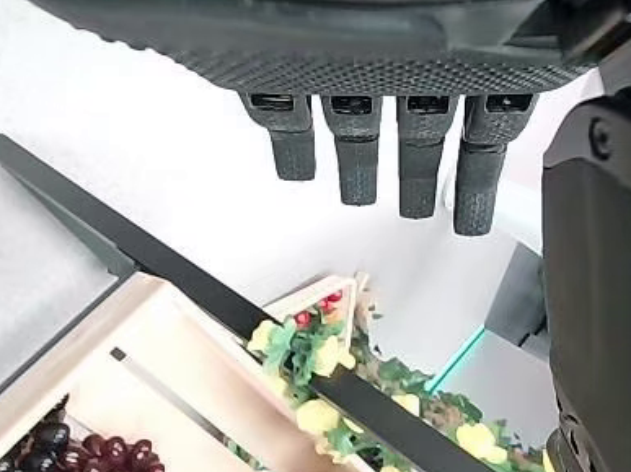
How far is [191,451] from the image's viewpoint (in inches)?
20.79

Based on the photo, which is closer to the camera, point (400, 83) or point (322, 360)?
point (400, 83)

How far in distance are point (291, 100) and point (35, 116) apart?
2.203 feet

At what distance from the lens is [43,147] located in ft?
2.320

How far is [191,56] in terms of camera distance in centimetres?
7.2

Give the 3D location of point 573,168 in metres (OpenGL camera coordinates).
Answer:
(0.039, 0.010, -0.072)

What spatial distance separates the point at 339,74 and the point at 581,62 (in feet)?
0.123

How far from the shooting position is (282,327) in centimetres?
40.8

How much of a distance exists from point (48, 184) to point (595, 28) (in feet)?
2.048

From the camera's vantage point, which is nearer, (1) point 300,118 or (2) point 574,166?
(2) point 574,166

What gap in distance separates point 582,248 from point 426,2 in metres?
0.044

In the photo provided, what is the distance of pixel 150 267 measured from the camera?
48.3 centimetres

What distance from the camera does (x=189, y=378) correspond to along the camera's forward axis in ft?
1.668

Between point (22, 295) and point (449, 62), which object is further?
point (22, 295)

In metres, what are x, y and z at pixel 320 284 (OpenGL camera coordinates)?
(0.018, -0.136, -1.406)

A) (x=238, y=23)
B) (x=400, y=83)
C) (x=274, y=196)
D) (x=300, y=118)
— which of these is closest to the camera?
(x=238, y=23)

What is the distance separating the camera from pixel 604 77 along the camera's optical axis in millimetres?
64

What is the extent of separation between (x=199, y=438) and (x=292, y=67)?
1.720 feet

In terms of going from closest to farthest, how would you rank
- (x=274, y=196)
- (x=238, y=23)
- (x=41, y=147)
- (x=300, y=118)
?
(x=238, y=23) → (x=300, y=118) → (x=41, y=147) → (x=274, y=196)

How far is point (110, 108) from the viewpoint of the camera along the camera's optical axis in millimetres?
751

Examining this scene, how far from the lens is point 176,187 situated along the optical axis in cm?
90.3

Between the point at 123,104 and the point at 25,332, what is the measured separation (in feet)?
1.220

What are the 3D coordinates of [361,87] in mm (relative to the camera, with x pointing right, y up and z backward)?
(8, 27, -88)
